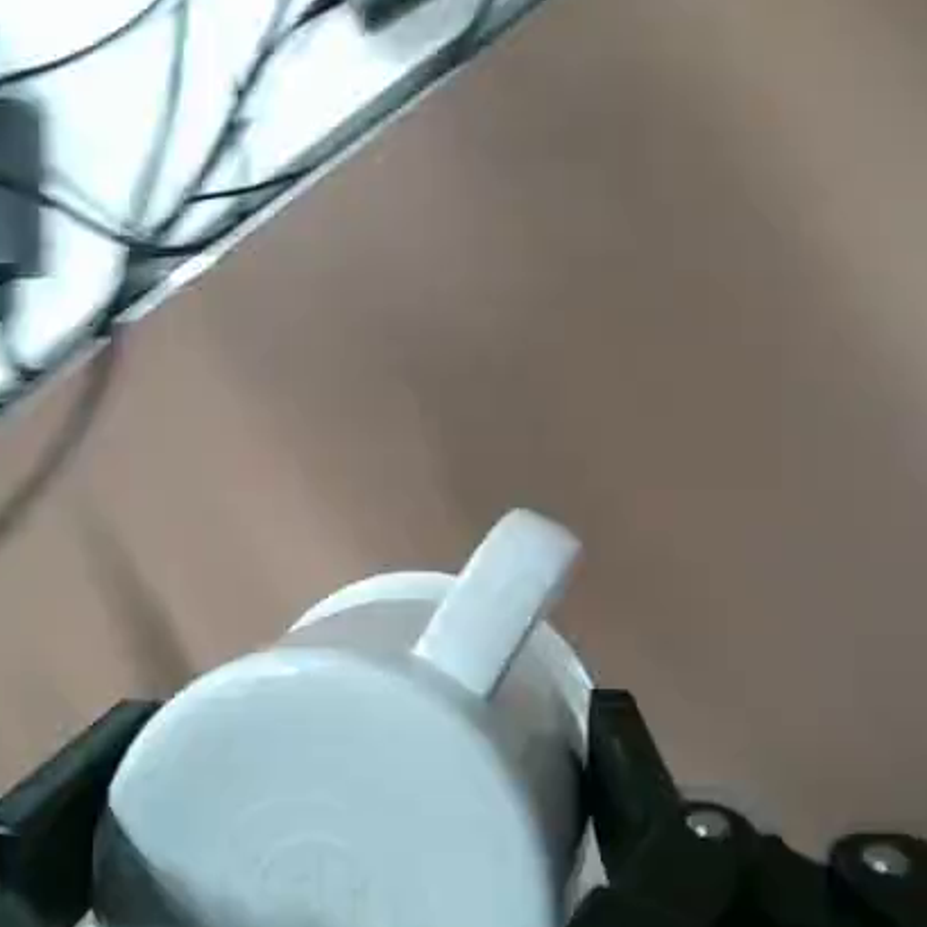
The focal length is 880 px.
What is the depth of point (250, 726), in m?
0.114
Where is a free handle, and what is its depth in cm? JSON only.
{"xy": [517, 574], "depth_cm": 13.1}
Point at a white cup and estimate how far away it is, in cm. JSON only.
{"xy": [356, 792], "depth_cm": 11.2}
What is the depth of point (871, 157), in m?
0.395
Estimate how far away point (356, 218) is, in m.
0.426
